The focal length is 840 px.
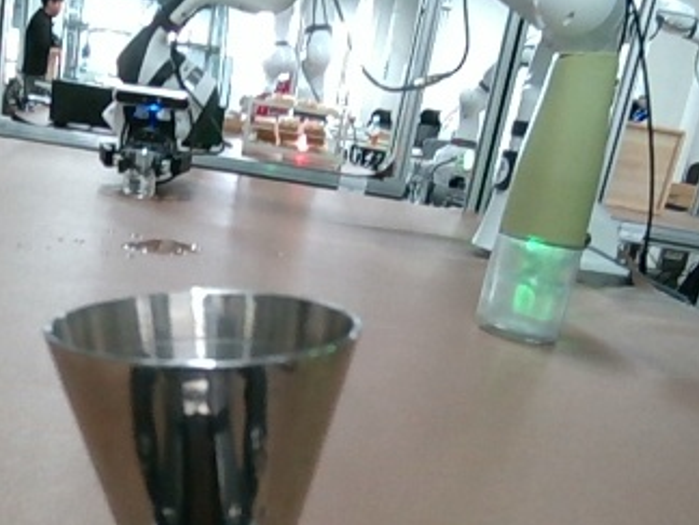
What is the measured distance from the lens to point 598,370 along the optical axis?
66.8 cm

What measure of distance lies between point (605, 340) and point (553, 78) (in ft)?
0.793

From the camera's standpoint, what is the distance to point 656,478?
45.0 cm

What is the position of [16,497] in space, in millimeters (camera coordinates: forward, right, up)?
(288, -122, -86)

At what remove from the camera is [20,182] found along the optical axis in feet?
3.630

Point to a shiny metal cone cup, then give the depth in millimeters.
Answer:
(199, 487), 111 millimeters

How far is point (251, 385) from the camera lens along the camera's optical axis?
0.108 metres

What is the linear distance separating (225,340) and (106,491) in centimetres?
3.7

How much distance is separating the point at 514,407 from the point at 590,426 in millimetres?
46

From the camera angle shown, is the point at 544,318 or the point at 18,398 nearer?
the point at 18,398

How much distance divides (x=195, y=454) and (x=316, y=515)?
0.229 meters

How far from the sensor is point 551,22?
44.22 inches

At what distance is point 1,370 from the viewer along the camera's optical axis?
41.2 cm

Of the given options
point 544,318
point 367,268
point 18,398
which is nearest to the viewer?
point 18,398

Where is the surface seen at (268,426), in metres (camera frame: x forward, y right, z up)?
(0.111, -0.011, -0.022)

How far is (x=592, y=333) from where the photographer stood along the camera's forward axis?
0.802m

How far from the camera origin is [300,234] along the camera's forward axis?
110.1cm
